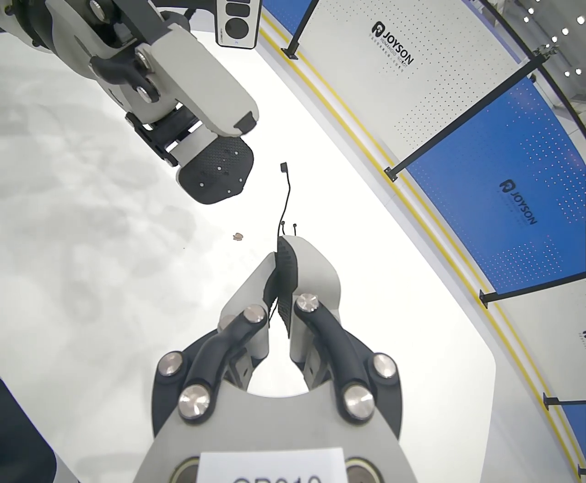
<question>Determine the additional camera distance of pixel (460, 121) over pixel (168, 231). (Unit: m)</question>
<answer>1.102</answer>
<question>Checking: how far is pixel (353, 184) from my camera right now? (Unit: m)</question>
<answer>0.472</answer>
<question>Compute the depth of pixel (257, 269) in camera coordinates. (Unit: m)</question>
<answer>0.106</answer>
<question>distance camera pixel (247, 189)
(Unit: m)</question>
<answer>0.330</answer>
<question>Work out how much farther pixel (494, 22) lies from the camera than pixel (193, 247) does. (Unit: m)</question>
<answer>0.811</answer>
